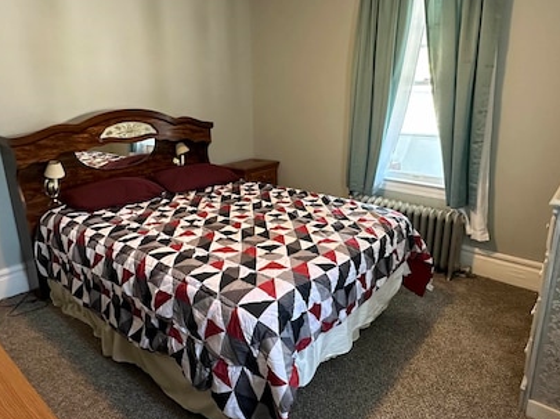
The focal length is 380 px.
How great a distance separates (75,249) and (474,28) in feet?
9.43

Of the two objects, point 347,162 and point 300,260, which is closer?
point 300,260

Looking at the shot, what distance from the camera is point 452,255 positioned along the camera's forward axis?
9.33ft

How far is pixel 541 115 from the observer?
8.05ft

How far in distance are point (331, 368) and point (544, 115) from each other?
214 centimetres

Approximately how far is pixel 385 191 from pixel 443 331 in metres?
1.37

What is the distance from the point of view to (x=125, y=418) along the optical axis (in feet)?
5.75

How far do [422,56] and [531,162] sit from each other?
113 cm

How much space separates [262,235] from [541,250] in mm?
2066

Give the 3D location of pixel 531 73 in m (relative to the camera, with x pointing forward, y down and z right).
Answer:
(2.44, -0.91, 1.69)

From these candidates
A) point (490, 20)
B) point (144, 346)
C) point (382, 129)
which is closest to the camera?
point (144, 346)

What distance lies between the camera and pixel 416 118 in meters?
3.05

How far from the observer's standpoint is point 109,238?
2.05 metres

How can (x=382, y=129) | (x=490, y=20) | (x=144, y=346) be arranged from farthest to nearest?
1. (x=382, y=129)
2. (x=490, y=20)
3. (x=144, y=346)

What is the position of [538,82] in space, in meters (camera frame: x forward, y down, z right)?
(2.42, -0.85, 1.72)

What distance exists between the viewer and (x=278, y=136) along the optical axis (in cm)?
396

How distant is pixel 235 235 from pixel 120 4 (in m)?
2.22

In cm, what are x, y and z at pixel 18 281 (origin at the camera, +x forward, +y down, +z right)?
(280, 51, -186)

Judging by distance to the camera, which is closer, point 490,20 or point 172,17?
point 490,20

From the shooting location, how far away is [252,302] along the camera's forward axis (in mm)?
1443

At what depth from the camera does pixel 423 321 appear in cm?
240

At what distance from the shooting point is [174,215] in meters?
2.41

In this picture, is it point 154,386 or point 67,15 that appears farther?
point 67,15
